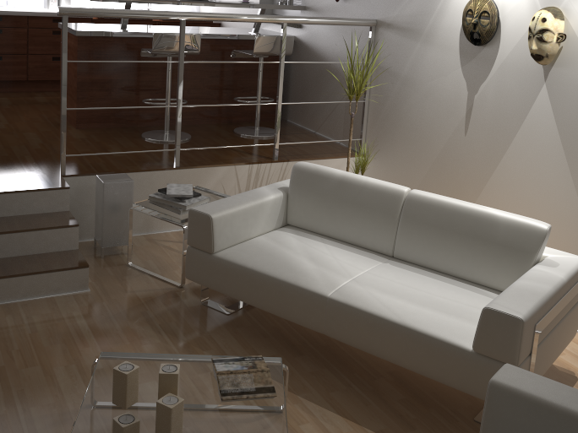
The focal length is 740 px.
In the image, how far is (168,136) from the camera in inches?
227

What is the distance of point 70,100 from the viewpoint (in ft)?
19.7

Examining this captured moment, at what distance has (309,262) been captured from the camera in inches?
147

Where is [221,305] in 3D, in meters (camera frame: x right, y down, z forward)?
(-0.36, 0.48, 4.12)

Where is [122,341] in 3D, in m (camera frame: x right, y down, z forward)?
(-0.80, 0.59, 3.70)

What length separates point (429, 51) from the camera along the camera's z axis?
16.1ft

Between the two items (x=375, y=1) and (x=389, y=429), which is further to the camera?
(x=375, y=1)

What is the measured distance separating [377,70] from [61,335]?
2995mm

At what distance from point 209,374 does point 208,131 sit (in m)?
3.44

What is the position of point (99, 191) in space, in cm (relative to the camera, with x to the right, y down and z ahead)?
(-116, -16, 458)

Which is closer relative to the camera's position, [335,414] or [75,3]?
[335,414]

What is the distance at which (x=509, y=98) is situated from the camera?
4330 millimetres

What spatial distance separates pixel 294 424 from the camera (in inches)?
124

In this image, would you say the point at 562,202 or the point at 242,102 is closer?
the point at 562,202

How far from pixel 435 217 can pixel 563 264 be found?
634 mm

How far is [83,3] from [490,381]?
6689mm

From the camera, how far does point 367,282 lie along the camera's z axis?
3.55m

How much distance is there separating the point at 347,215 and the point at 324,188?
21 centimetres

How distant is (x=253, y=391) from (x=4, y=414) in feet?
3.41

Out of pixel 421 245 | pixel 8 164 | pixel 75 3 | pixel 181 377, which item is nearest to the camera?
pixel 181 377

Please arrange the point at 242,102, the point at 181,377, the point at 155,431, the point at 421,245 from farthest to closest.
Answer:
the point at 242,102
the point at 421,245
the point at 181,377
the point at 155,431

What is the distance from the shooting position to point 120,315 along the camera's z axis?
395cm

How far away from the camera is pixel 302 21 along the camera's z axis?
201 inches
